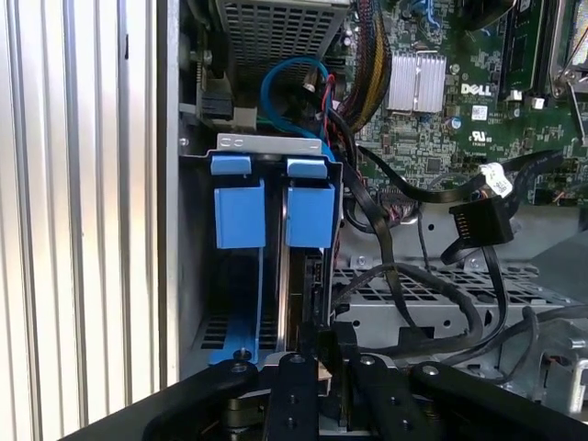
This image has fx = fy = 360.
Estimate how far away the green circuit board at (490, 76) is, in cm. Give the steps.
Actual size: about 12.4 cm
Opposite edges: (468, 174), (503, 20)
Apparent size = sqrt((503 - 468)^2 + (174 - 20)^2) = 158 px
Distance from the camera = focal length * actual size / apparent size = 360 * 12.4 / 158 = 28.3 cm
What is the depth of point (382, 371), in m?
0.109
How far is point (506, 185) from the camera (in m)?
0.195
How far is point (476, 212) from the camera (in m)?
0.109
